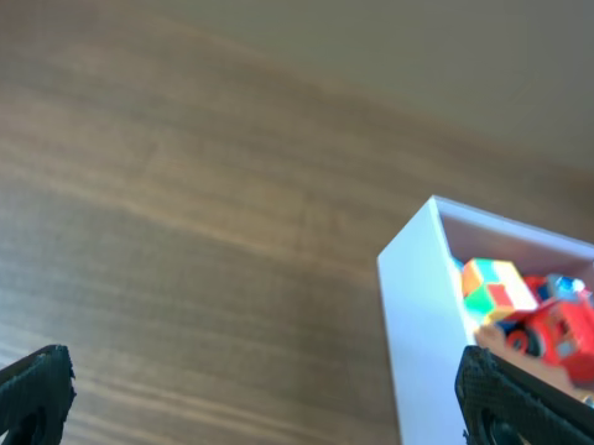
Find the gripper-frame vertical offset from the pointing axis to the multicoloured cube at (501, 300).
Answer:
You'd move 139 mm down.
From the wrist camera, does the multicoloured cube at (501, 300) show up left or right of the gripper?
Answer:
The multicoloured cube at (501, 300)? right.
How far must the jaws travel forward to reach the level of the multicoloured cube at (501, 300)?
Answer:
Approx. 208 mm.
